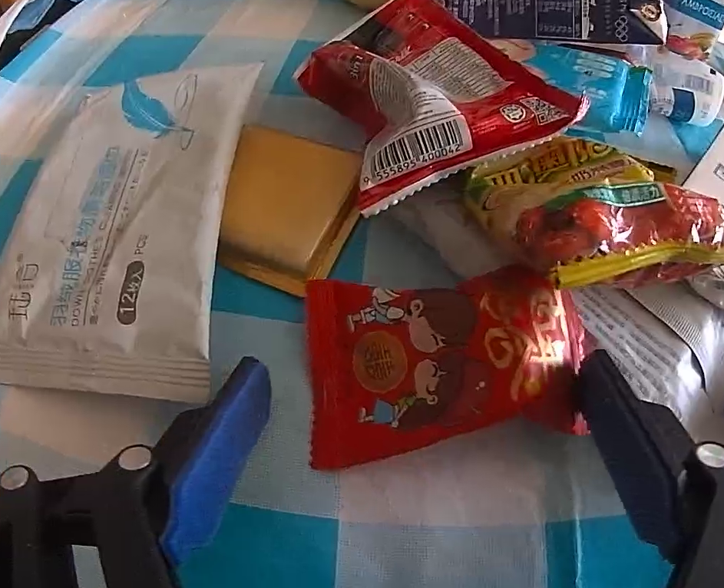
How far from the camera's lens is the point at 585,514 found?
0.114m

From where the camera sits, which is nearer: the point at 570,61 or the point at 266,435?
the point at 266,435

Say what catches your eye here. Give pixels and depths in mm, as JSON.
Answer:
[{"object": "yellow-red wrapper", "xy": [608, 212], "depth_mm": 97}, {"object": "red cartoon snack packet", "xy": [439, 358], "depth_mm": 118}, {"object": "grey wipes pack", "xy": [124, 227], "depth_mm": 134}, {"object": "flat tan box", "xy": [285, 204], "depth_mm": 155}, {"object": "blue-checked table", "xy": [401, 580], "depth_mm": 105}, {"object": "dark blue carton", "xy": [539, 4], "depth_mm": 182}]

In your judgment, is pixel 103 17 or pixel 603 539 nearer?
pixel 603 539

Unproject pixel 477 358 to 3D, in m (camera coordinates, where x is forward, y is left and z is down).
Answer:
(0.114, -0.028, 0.016)

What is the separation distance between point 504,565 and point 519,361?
0.057 m

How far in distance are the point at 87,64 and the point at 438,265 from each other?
0.757 ft

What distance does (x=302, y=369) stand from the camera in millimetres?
136

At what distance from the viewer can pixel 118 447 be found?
0.388 ft

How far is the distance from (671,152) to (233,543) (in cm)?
26.1

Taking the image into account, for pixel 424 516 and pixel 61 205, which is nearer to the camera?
pixel 424 516

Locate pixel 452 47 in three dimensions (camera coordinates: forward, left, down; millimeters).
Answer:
(161, -33, -95)

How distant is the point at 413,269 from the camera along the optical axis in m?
0.156

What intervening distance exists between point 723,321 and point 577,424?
79 mm

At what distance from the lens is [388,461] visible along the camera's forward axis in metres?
0.122

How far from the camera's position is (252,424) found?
0.109 metres

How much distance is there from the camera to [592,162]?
4.75 inches

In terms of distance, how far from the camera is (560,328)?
0.371 ft
